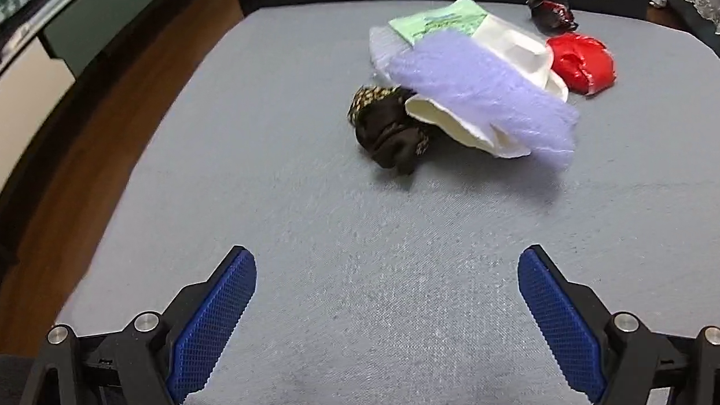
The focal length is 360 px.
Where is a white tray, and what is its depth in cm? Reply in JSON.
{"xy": [521, 51], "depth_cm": 27.5}
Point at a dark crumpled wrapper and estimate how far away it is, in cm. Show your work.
Pixel: (388, 127)
Edges: (373, 85), (407, 175)
Apparent size = √((407 − 373)² + (175 − 85)²) = 96 px
True size ≈ 7.1 cm
Depth = focal length × true size ÷ apparent size = 360 × 7.1 ÷ 96 = 26.6 cm
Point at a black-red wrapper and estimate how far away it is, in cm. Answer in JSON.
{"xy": [551, 11], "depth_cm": 34.8}
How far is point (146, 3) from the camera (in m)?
1.07
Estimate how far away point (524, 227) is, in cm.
22.2
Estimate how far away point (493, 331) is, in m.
0.18
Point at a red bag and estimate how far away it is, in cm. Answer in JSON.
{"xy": [584, 61], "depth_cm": 28.5}
